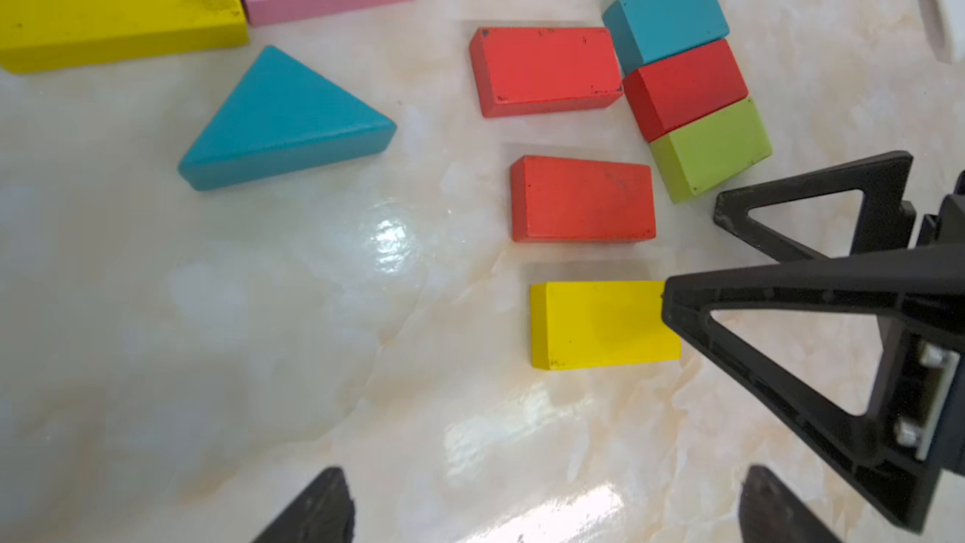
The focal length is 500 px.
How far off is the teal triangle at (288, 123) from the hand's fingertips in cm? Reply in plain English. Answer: The gap from the gripper tips to the teal triangle at (288, 123) is around 11.3 centimeters.
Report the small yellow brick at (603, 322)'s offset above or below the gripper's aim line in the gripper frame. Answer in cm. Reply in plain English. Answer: The gripper's vertical error to the small yellow brick at (603, 322), expressed in its own frame, is 3.1 centimeters down.
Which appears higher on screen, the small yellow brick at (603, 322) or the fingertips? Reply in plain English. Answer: The small yellow brick at (603, 322) is higher in the shot.
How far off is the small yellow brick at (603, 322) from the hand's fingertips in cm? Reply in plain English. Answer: The gap from the gripper tips to the small yellow brick at (603, 322) is around 9.6 centimeters.
